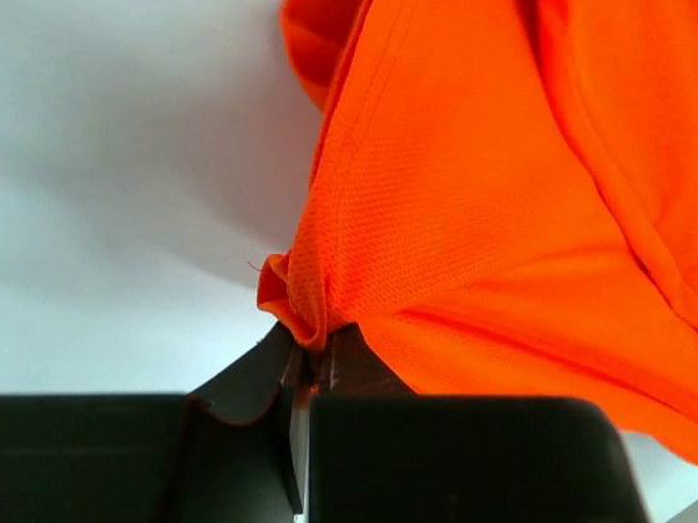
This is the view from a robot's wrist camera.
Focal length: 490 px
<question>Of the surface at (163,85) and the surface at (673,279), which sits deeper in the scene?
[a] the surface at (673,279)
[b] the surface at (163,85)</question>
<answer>[a] the surface at (673,279)</answer>
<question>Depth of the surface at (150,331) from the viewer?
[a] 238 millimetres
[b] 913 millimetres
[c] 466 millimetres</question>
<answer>[a] 238 millimetres</answer>
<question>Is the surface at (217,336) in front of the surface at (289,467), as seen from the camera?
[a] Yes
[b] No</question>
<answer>[b] No</answer>
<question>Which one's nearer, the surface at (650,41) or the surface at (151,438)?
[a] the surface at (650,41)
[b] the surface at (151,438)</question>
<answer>[b] the surface at (151,438)</answer>
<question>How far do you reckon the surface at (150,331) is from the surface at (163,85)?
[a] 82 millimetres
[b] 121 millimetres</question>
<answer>[b] 121 millimetres</answer>
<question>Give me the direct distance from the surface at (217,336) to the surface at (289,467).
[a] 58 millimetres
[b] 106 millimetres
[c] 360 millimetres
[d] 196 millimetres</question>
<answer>[d] 196 millimetres</answer>
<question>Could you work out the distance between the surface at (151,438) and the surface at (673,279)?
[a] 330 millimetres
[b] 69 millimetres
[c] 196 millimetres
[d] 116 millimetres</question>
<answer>[a] 330 millimetres</answer>
